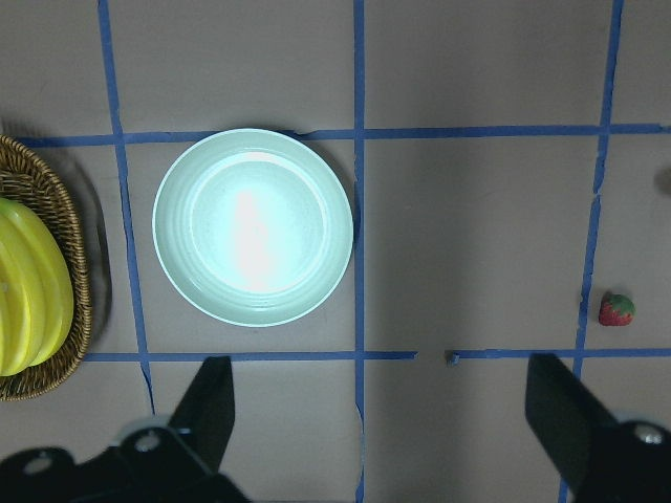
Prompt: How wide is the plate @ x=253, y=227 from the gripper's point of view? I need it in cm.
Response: 19.5cm

